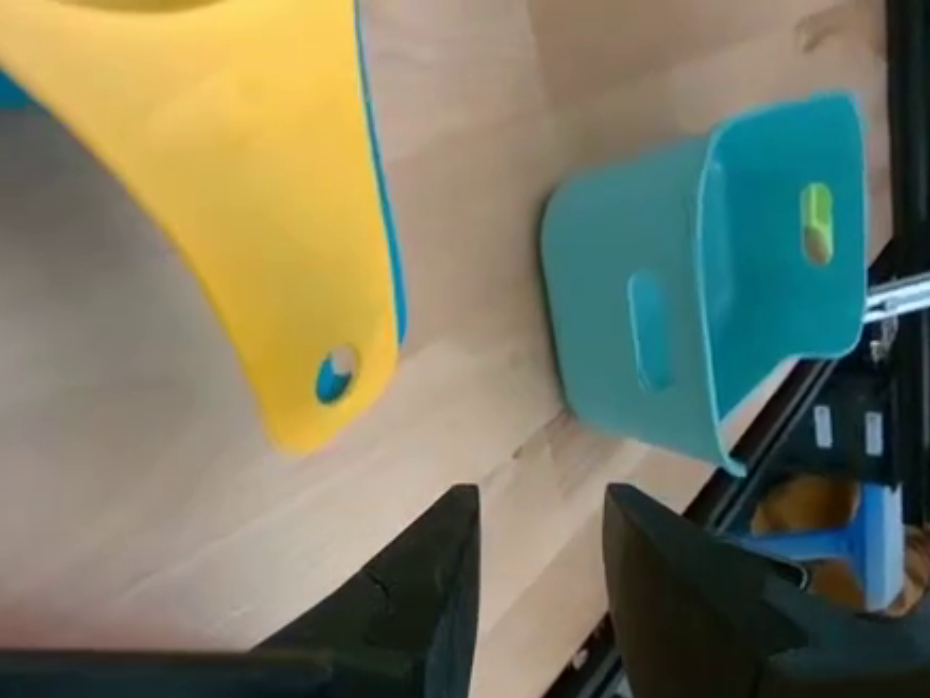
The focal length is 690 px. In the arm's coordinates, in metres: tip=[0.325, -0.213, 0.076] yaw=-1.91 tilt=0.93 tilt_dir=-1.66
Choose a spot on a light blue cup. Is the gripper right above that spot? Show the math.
Light blue cup: at (622, 273)
Spot straight below the gripper: (248, 445)
Gap right in the image ≈ 0.095 m
Gap up in the image ≈ 0.039 m
Image right, in the arm's axes = (cos(yaw), sin(yaw)) = (cos(-1.91), sin(-1.91)) = (-0.333, -0.943)
Image up, in the arm's axes = (-sin(yaw), cos(yaw)) = (0.943, -0.333)
Move = gap right × image right + gap up × image up = 0.095 × (-0.333, -0.943) + 0.039 × (0.943, -0.333) = (0.005, -0.103) m
Target = tip + move = (0.325, -0.213) + (0.005, -0.103) = (0.330, -0.316) m
Length of the move = √(0.005² + (-0.103)²) = 0.103 m
Lined up (within 0.02 m)? 0.103 ≥ 0.02, so no
